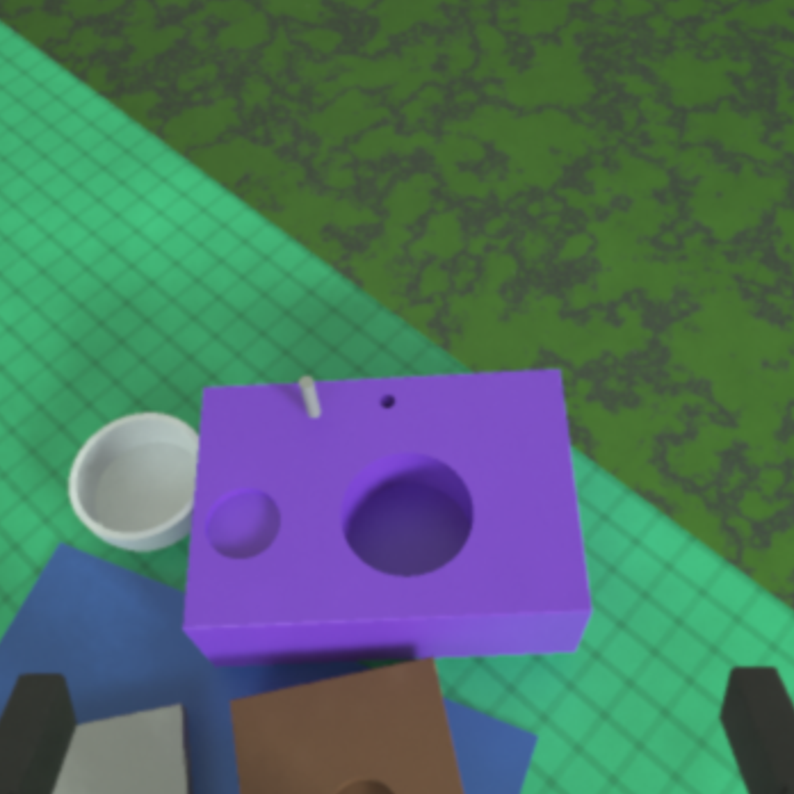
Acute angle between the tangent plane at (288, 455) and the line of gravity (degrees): 90 degrees
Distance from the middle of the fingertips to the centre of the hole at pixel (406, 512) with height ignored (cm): 10.3 cm
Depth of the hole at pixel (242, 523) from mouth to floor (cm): 0.4 cm
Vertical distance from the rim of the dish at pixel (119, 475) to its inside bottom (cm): 1.8 cm
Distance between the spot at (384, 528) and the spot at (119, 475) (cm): 12.9 cm
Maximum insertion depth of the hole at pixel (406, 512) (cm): 2.8 cm
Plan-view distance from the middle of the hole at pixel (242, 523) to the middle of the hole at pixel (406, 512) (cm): 6.1 cm
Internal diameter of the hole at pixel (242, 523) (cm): 2.8 cm
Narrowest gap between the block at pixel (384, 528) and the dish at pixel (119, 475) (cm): 0.5 cm
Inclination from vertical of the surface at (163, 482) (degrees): 90 degrees
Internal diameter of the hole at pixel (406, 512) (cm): 4.9 cm
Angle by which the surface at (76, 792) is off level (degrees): 0 degrees
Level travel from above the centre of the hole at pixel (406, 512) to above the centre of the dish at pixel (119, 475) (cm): 12.1 cm
